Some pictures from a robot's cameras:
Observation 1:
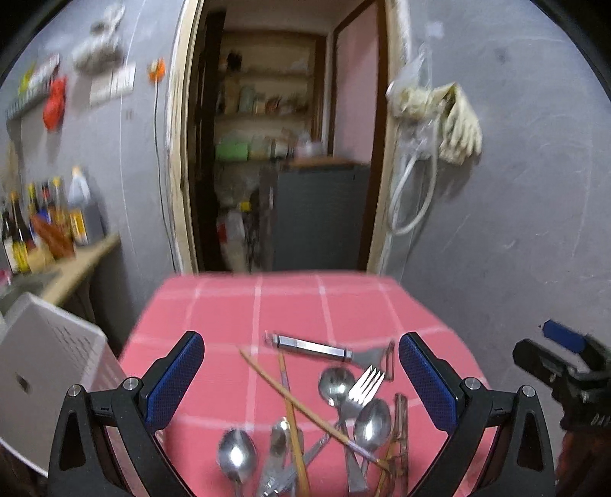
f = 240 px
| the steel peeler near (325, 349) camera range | 27.9 centimeters |
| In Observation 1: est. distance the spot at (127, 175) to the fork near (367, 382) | 78.1 centimeters |
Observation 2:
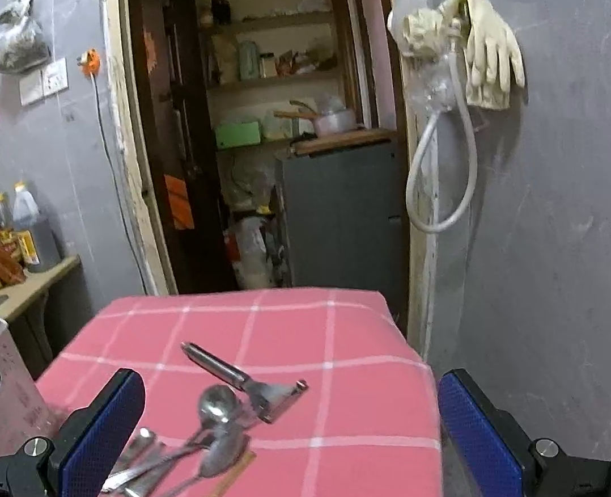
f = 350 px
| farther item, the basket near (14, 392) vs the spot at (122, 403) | the basket near (14, 392) |
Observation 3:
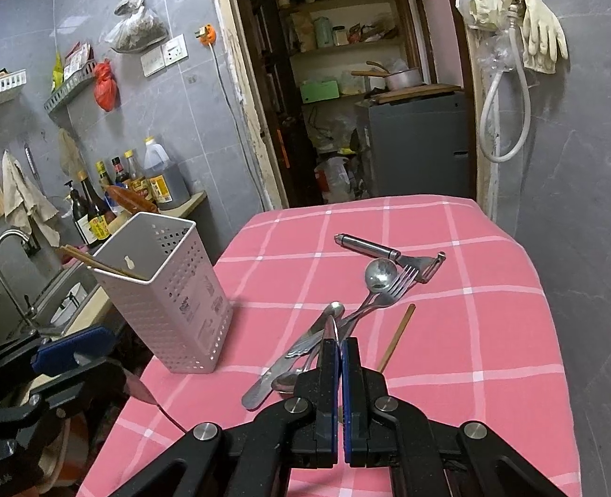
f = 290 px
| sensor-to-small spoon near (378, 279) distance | 34.5 centimeters |
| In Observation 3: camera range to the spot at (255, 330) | 34.2 centimeters |
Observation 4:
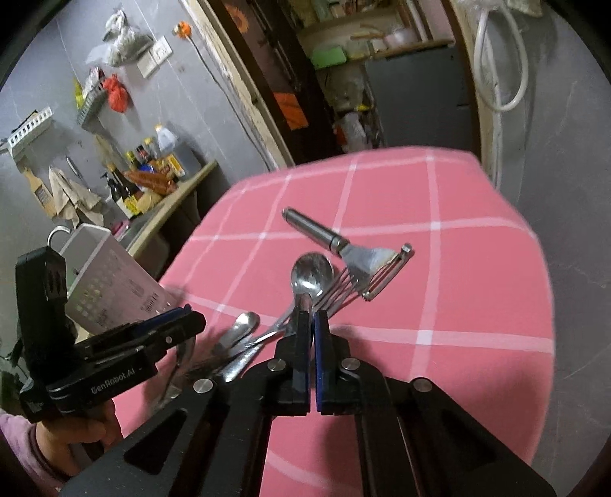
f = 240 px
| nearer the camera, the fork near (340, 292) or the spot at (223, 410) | the spot at (223, 410) |
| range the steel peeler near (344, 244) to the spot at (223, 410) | 17.6 centimeters |
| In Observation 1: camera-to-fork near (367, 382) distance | 23.5 centimeters |
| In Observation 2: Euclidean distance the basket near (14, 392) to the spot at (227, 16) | 213.8 centimeters |
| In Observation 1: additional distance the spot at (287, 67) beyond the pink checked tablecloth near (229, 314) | 109.6 centimeters |
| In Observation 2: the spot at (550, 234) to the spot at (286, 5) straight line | 200.0 centimeters |
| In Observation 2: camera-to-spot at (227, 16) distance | 171.7 centimeters |
